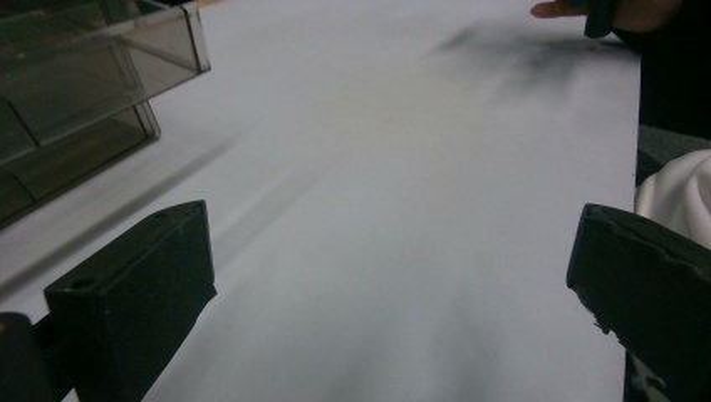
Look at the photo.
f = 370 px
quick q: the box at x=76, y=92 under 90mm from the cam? nope
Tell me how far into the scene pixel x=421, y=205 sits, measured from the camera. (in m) It's roughly 0.208m from the lens.
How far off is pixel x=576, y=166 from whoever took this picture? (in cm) Approximately 23.6cm.
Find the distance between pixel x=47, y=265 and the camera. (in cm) Estimated at 17.2cm.
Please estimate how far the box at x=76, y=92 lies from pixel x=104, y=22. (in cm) It's about 9.0cm.
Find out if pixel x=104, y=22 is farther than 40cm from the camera nope
